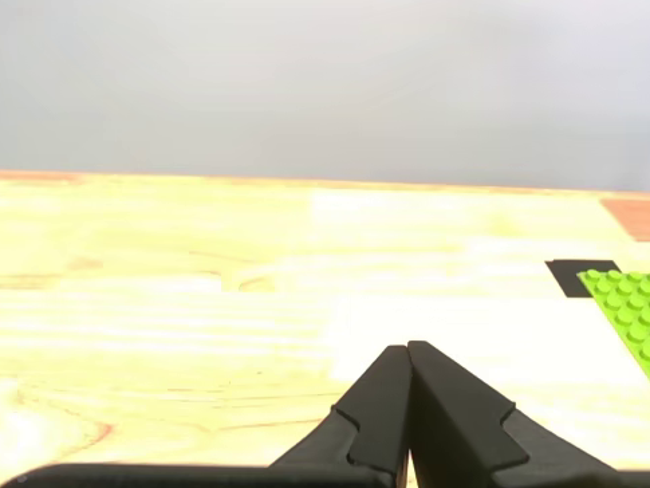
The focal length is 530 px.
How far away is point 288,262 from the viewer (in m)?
0.374

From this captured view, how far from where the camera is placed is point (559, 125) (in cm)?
100.8

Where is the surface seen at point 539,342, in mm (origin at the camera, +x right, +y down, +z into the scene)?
(130, 60, 310)

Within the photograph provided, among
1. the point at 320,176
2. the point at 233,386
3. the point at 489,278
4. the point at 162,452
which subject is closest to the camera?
the point at 162,452

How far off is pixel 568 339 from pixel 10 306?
340 mm

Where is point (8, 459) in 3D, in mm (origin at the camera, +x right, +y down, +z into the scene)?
(-140, 95, 235)

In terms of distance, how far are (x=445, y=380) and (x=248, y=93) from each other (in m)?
0.950

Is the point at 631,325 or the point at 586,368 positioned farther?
the point at 631,325

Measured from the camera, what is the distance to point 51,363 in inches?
11.19

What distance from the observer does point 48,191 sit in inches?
17.89

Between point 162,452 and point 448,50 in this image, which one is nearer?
point 162,452

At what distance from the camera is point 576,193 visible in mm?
488

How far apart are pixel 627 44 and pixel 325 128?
569mm

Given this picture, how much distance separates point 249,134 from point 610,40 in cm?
67.6

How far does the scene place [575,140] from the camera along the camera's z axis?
102.3 cm

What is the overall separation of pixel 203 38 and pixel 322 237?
657 mm

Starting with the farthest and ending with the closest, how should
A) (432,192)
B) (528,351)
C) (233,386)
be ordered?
(432,192)
(528,351)
(233,386)

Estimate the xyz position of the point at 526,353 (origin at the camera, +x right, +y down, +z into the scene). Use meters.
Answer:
(0.119, 0.064, 0.301)

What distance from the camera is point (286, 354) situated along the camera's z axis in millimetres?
295

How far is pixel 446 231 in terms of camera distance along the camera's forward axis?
419 millimetres

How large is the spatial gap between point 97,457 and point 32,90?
2.991ft

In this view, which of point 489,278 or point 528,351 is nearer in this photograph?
point 528,351

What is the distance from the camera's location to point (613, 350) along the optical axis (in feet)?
0.998
